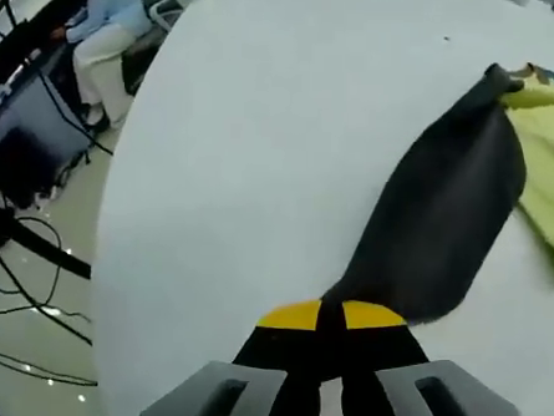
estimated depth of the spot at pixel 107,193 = 25.1 centimeters
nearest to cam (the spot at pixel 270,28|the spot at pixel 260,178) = the spot at pixel 260,178
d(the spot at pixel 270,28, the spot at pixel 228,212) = 32.5 centimeters
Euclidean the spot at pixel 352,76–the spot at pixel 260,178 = 16.1 centimeters
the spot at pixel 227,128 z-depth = 25.4 centimeters
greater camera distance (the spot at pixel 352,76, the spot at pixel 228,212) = the spot at pixel 352,76
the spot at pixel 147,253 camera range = 20.7 centimeters
